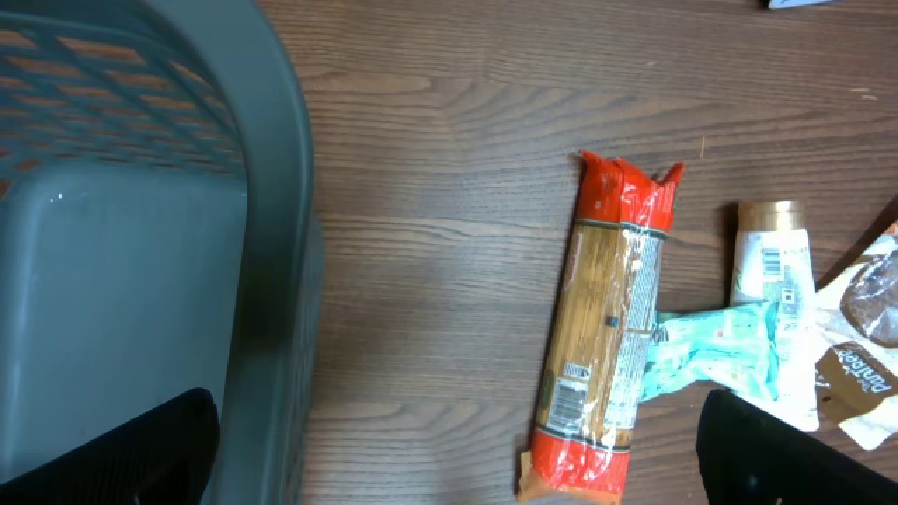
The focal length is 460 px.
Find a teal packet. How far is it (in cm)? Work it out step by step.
Location: (712, 345)
Opposite edges: (648, 352), (774, 350)
Size in pixels = sqrt((774 - 648)**2 + (352 - 350)**2) = 126 px
Actual size ~ 10.7 cm
Depth = focal length * actual size / size in pixels = 460 * 10.7 / 126 = 39.1 cm
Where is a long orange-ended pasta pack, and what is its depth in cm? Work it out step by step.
Location: (575, 462)
Opposite edges: (555, 323), (648, 341)
Size in pixels = sqrt((648 - 555)**2 + (341 - 323)**2) = 95 px
Actual size ~ 7.6 cm
Depth = focal length * actual size / size in pixels = 460 * 7.6 / 95 = 36.8 cm
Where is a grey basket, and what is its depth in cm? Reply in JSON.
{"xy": [157, 174], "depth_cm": 35.9}
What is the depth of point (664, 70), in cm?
41.2
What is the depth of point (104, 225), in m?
0.356
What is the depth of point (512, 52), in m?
0.401
